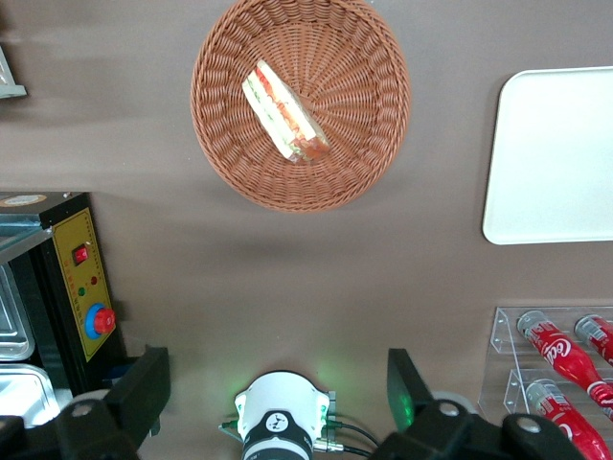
Find the real distance, not the image one, between pixel (16, 433) and pixel (135, 410). Use centimetres. Approximately 3.0 cm
Guess how far pixel (135, 410) is from the lens. Use centimetres. Approximately 11.9 cm
Is pixel (568, 292) at less than 34 cm from the camera? True or false? False
Pixel (96, 375) and pixel (568, 292): distance in centimetres? Approximately 83.5 cm
How far is pixel (94, 421) from me, looking through this camera in centimetres? Approximately 9.9 cm
More than 20 cm between the camera and pixel (16, 433)? True or false? False
